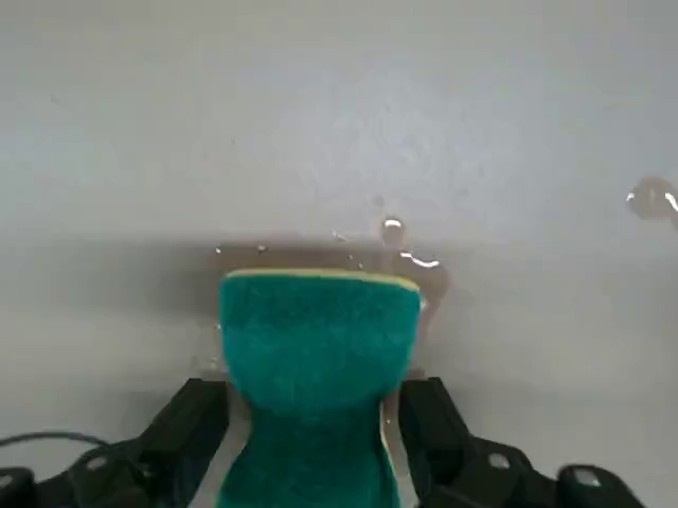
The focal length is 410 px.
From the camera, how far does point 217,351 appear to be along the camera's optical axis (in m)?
0.17

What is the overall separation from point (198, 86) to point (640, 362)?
0.695 feet

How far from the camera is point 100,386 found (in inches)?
6.67

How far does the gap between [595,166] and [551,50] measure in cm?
4.9

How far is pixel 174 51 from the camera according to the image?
15.7cm

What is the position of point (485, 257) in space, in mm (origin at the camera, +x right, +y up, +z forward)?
(58, 0, 165)

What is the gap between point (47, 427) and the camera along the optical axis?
0.17 metres

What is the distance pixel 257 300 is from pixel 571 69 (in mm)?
148

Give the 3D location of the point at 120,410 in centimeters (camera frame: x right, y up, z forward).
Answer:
(-9.3, -6.4, 17.1)

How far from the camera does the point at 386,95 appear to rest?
0.16 m

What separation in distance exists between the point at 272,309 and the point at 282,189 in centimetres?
5.4

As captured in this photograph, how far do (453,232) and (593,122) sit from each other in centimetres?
7.0

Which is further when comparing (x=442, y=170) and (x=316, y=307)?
(x=442, y=170)

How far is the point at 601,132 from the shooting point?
161 millimetres

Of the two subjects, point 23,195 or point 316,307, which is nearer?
point 316,307

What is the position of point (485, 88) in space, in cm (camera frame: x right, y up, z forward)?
(5.6, 6.6, 15.9)

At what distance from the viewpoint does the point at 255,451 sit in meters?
0.14

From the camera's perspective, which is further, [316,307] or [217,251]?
[217,251]

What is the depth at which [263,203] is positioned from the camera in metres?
0.16

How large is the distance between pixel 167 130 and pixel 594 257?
17.8cm

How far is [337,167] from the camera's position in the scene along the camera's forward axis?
16.1 centimetres
